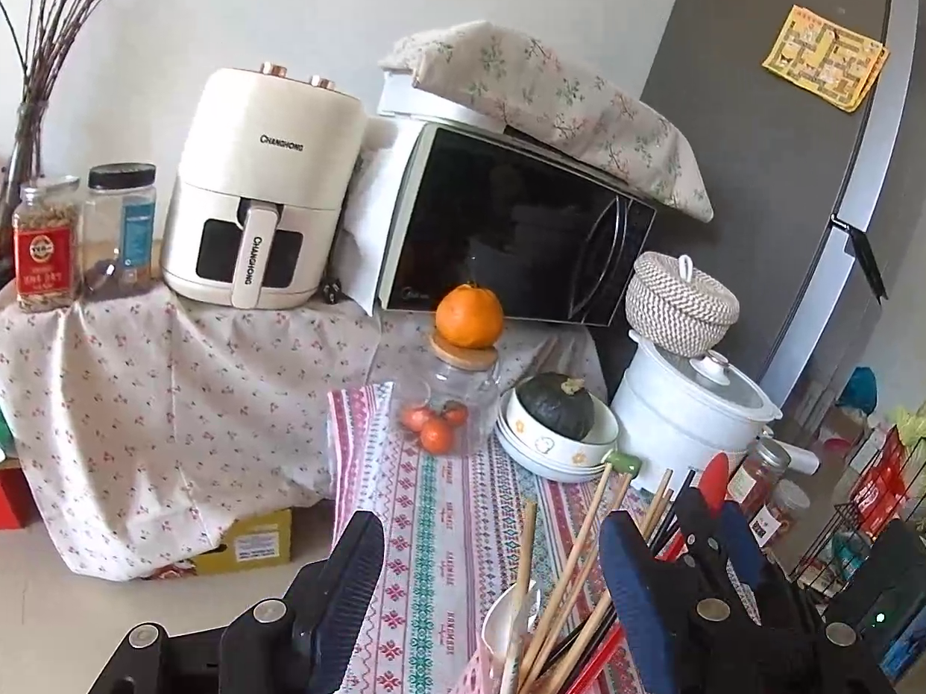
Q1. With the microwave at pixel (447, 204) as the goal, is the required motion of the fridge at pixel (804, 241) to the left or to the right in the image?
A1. left

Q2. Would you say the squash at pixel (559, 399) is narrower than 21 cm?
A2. Yes

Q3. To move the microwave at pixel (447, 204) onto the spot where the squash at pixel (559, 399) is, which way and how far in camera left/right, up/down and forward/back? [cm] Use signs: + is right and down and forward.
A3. (+13.9, +24.3, +3.6)

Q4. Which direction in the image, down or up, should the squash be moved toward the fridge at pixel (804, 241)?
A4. up

